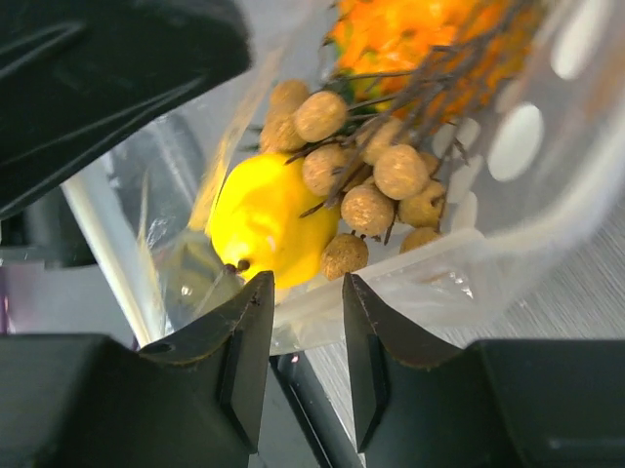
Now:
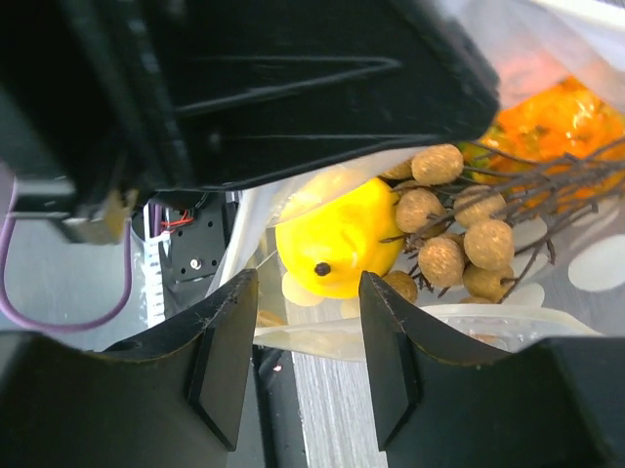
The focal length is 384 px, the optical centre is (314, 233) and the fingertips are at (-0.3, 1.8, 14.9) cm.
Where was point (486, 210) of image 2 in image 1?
[385, 139]
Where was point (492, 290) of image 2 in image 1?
[427, 215]
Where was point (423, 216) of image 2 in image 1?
[328, 175]
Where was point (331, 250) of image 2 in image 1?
[245, 244]
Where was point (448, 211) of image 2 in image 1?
[353, 156]
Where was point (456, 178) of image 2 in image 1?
[345, 121]
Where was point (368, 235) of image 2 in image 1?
[280, 214]
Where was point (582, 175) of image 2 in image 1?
[464, 60]
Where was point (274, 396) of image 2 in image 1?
[302, 386]
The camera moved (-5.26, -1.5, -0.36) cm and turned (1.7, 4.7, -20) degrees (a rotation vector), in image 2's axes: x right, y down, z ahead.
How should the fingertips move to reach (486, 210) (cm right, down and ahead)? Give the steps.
In image 1: (385, 139)
Lens distortion: small
With the camera's turn undone = (385, 139) rotated by (-1.7, -4.7, 20) degrees = (378, 176)
Parallax in x = 378 - 486 = -108 px
Pixels from centre = 378 - 314 = 64 px
Depth = (focal length * move right - pixels from centre * move ahead) / parallax = (384 * (-5.26) - 64 * (-0.36)) / (-108) = (-2019.84 - (-23.04)) / (-108) = -1996.8 / (-108) = 18.5 cm
Right of the camera = (x - centre x) * depth / focal length = (486 - 314) * 18.5 / 384 = 8.3 cm
Down from the camera = (y - centre y) * depth / focal length = (210 - 233) * 18.5 / 384 = -1.1 cm
Offset = (right, down, depth) - fingertips = (8.3, -1.1, 18.5) - (-0.3, 1.8, 14.9) = (8.6, -2.9, 3.6) cm
Between the fingers? no
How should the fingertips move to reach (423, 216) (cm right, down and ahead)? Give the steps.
In image 1: (328, 175)
Lens distortion: small
With the camera's turn undone = (328, 175) rotated by (-1.7, -4.7, 20) degrees = (314, 189)
Parallax in x = 314 - 423 = -109 px
Pixels from centre = 314 - 314 = 0 px
Depth = (focal length * move right - pixels from centre * move ahead) / parallax = (384 * (-5.26) - 0 * (-0.36)) / (-109) = (-2019.84 - 0) / (-109) = -2019.84 / (-109) = 18.5 cm
Right of the camera = (x - centre x) * depth / focal length = (423 - 314) * 18.5 / 384 = 5.3 cm
Down from the camera = (y - centre y) * depth / focal length = (216 - 233) * 18.5 / 384 = -0.8 cm
Offset = (right, down, depth) - fingertips = (5.3, -0.8, 18.5) - (-0.3, 1.8, 14.9) = (5.6, -2.6, 3.6) cm
Between the fingers? no
